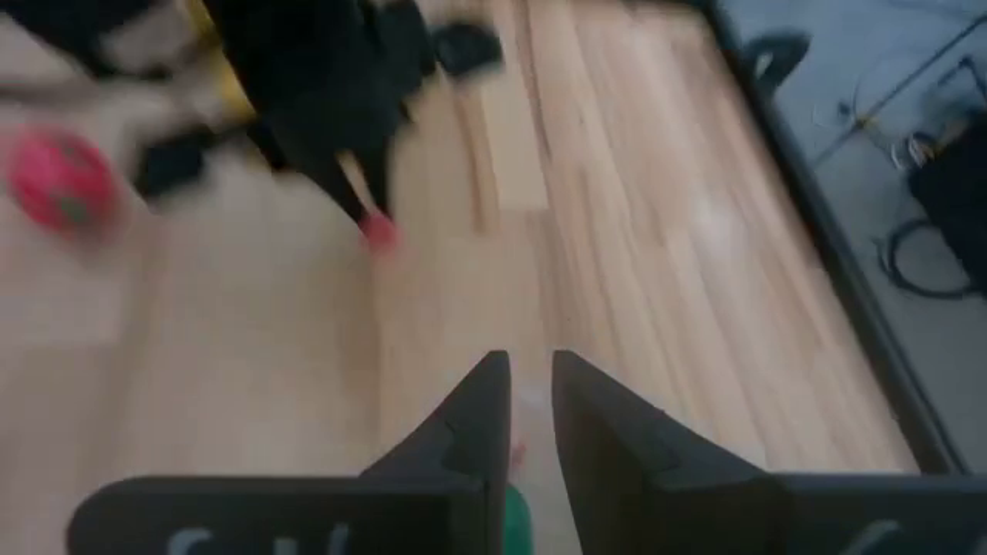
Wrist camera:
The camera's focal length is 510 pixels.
Prompt: How far must the end effector travel sideways and vertically to aim directly at the red strawberry-like toy?
Response: left: 23.6cm / up: 1.6cm

Prompt: how much further does the gripper need to advance to be level with the red strawberry-like toy
Response: 16.6cm

